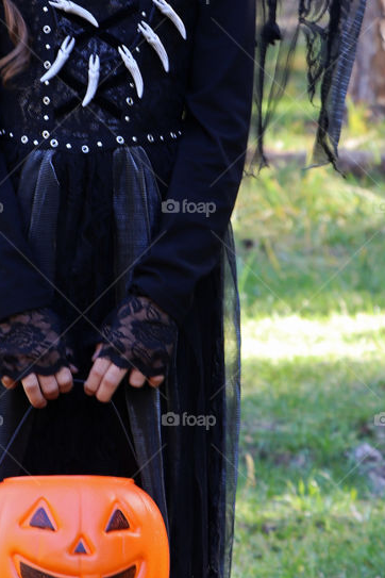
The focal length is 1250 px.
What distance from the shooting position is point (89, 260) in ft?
7.62

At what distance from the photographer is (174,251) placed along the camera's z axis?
222 centimetres

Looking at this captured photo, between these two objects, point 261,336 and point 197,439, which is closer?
point 197,439

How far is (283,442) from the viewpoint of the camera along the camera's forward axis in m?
5.01

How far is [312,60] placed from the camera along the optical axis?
2.84 m

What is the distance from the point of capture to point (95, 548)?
2.08 m

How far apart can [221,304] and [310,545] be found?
184 cm

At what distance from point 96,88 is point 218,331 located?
1.90 ft

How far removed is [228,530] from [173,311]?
0.64m

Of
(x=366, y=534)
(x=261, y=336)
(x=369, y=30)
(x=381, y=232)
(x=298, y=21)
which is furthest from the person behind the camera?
(x=369, y=30)

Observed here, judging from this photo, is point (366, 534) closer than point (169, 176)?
No

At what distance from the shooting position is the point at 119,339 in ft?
7.15

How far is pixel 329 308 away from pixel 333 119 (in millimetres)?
3806

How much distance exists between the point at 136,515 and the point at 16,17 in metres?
0.91

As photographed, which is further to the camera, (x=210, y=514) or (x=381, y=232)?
(x=381, y=232)

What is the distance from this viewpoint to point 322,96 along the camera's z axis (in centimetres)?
282

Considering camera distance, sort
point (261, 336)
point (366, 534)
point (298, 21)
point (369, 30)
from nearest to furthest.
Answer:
point (298, 21) < point (366, 534) < point (261, 336) < point (369, 30)

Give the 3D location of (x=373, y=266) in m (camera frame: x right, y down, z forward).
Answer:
(1.04, -0.13, 7.27)

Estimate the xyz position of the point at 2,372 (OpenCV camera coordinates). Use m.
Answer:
(-0.34, 0.15, 2.26)

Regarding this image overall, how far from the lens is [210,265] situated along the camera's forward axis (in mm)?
2281

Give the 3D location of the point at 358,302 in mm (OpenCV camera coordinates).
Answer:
(867, 66, 6634)

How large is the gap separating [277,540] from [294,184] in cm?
440

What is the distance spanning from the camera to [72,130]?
2.28 metres
